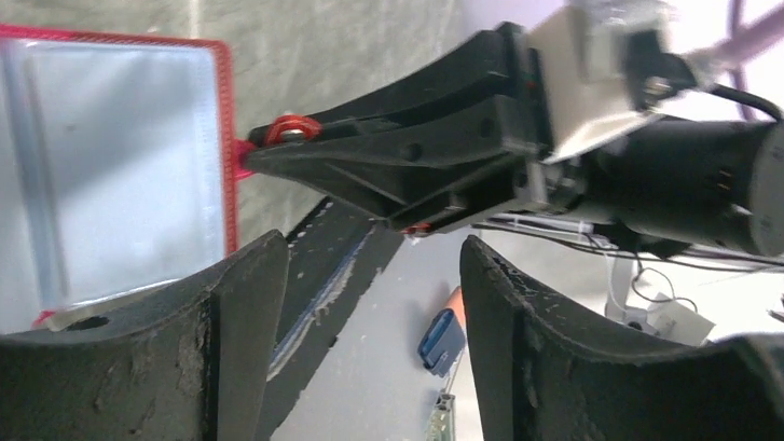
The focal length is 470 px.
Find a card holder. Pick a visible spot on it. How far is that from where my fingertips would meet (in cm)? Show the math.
Where the fingertips would meet: pixel (372, 240), depth ~ 14.9 cm
Card holder: pixel (85, 198), depth ~ 16.8 cm
Forward = object depth - fingertip depth = 16.8 - 14.9 = 1.9 cm
Right of the fingertips ~ -10.5 cm
Down from the fingertips ~ -1.2 cm
Straight-line distance = sqrt(forward**2 + right**2 + down**2) = sqrt(1.9**2 + (-10.5)**2 + (-1.2)**2) = 10.7 cm
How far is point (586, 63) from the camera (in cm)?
15.8
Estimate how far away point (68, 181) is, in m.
0.162
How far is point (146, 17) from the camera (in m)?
0.198
